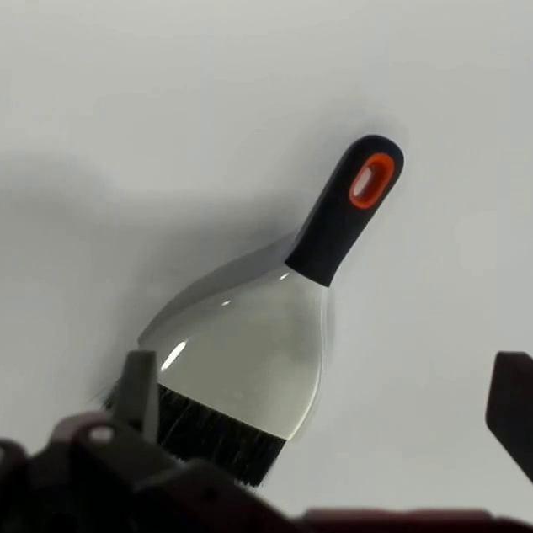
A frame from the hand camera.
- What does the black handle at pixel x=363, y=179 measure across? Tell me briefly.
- It measures about 3.5 centimeters.
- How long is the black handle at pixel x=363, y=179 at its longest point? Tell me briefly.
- Roughly 9.8 centimeters at its longest.
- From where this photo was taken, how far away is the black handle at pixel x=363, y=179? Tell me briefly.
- 38.7 centimeters from the camera.
